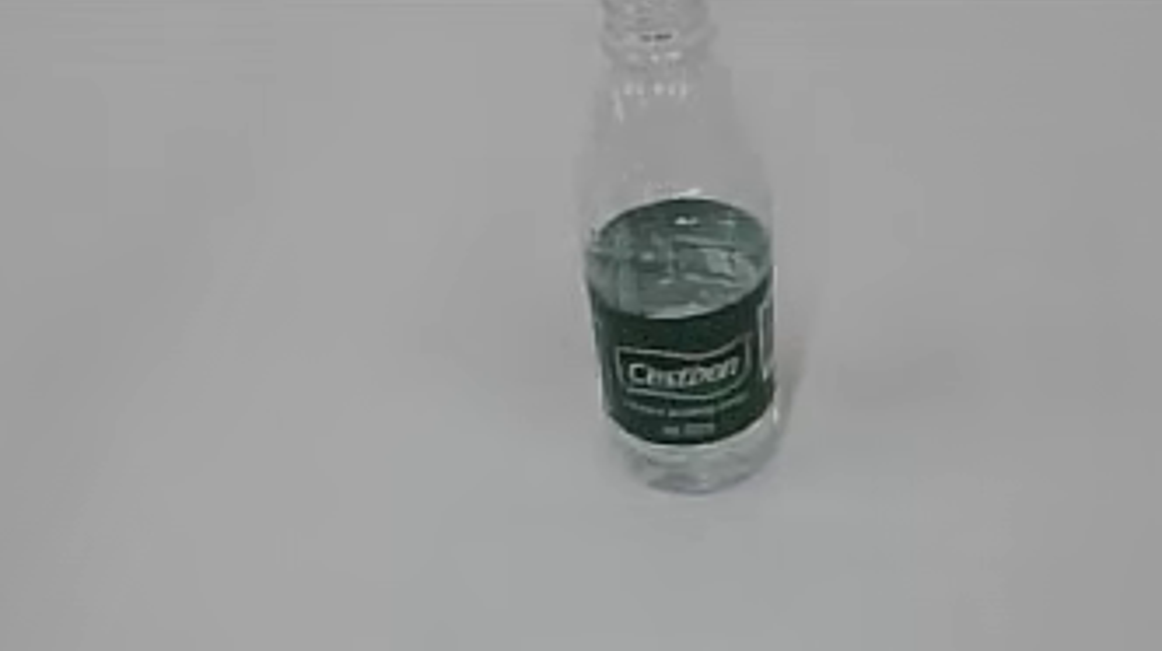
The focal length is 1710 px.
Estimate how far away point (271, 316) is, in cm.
65.4
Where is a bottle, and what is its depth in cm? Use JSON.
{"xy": [673, 190], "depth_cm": 49.8}
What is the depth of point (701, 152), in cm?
49.6
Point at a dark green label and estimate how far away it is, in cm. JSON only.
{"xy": [687, 376], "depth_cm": 52.9}
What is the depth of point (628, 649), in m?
0.52
